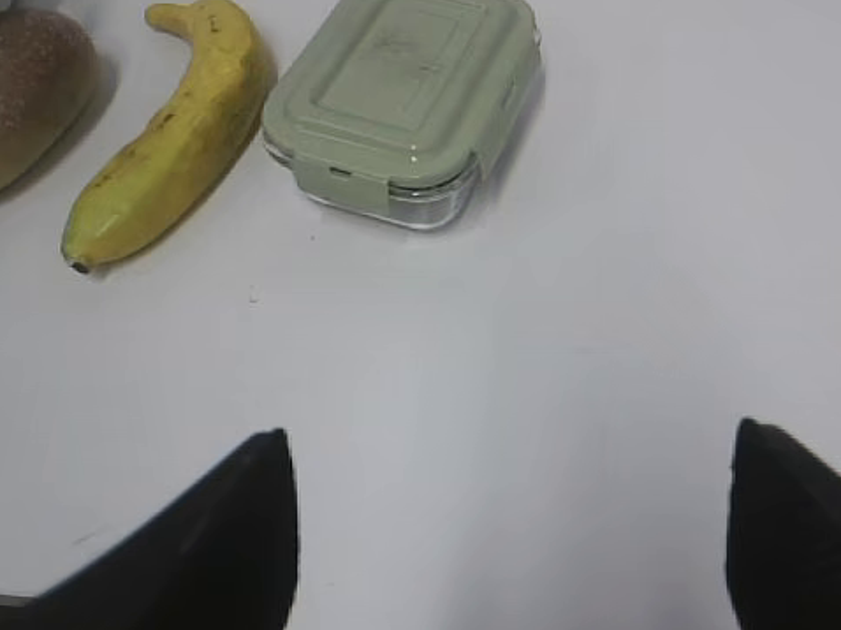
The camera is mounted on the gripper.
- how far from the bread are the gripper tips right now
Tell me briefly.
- Measured from the fingertips, the bread is 39.3 centimeters away.
